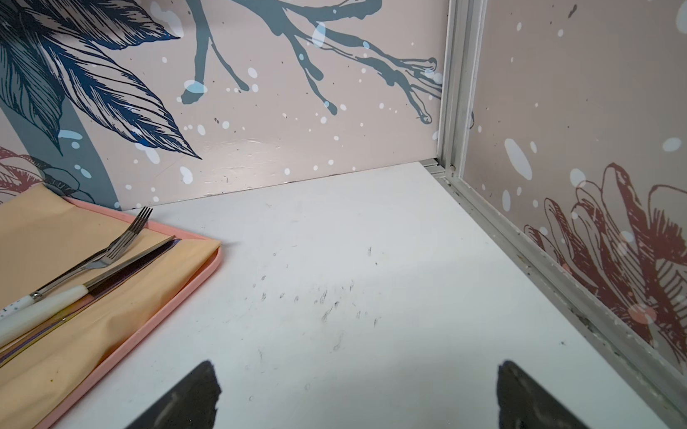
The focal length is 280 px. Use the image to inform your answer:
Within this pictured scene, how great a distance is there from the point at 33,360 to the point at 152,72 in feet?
1.137

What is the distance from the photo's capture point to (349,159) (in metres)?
0.496

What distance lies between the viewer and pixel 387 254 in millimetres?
302

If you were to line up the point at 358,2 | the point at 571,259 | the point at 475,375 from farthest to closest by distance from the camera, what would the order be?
the point at 358,2, the point at 571,259, the point at 475,375

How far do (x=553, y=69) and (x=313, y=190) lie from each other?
1.072ft

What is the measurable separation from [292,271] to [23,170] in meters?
0.465

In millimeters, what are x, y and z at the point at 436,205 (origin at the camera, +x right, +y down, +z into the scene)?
(128, -11, 381)

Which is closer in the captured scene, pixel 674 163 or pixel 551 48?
pixel 674 163

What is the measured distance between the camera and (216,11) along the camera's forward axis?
0.380 meters

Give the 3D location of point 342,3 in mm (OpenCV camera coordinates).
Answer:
(-1, -277, 395)

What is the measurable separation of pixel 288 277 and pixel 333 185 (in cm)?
19.6

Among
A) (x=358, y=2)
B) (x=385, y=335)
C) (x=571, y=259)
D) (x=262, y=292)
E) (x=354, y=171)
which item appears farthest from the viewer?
(x=354, y=171)

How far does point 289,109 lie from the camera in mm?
450

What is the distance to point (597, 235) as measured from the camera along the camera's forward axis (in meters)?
0.280

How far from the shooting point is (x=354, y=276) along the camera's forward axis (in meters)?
0.280

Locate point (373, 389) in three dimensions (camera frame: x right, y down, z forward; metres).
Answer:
(0.021, 0.114, 0.194)

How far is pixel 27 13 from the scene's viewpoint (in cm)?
35.6

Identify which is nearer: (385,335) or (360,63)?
(385,335)

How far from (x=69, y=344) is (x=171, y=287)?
0.071 m

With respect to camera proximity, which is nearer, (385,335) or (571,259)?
(385,335)

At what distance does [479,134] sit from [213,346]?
44.3cm

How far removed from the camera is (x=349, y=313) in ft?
0.805

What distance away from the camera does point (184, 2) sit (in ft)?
1.219
